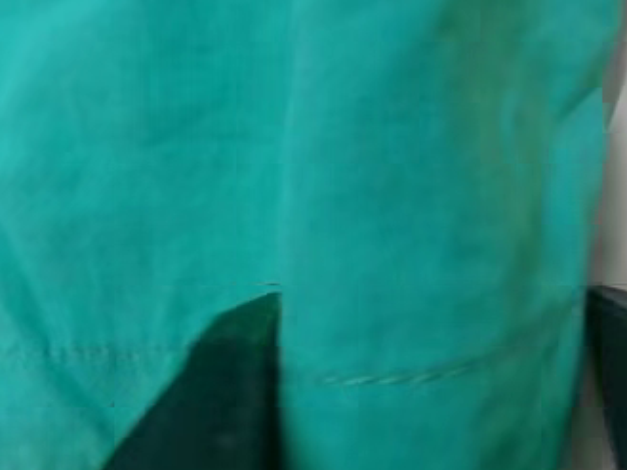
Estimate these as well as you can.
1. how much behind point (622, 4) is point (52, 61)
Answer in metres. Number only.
0.020
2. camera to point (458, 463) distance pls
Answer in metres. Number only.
0.069
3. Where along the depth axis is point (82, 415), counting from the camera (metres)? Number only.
0.110
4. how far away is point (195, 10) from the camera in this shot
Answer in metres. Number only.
0.103
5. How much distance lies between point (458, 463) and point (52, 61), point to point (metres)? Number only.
0.080
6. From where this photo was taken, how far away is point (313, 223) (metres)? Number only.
0.072
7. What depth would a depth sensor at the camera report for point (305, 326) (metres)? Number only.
0.071
